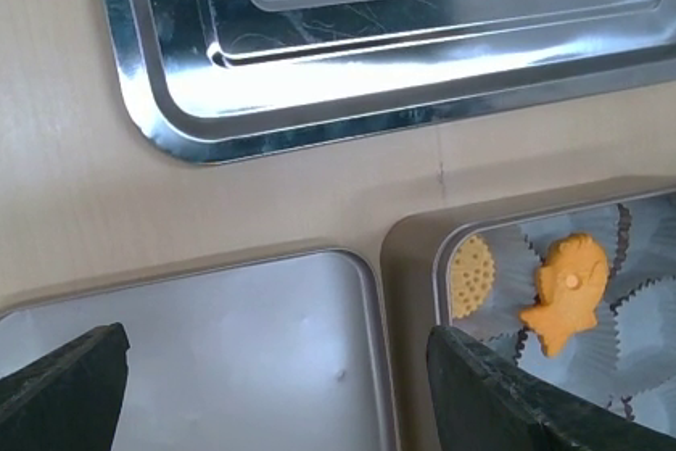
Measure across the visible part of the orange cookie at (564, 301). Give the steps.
Real span ≈ 6.3 cm
Endpoints: (544, 353), (591, 237)
Span in the image = √((591 − 544)² + (353 − 237)²) = 125 px
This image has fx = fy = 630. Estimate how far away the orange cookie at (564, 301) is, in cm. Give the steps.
Depth = focal length × real span / span in the image = 630 × 6.3 / 125 = 31.8 cm
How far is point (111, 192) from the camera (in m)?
0.275
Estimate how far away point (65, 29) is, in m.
0.260
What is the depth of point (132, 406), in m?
0.289
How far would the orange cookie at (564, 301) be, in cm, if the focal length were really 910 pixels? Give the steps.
Depth = focal length × real span / span in the image = 910 × 6.3 / 125 = 45.9 cm
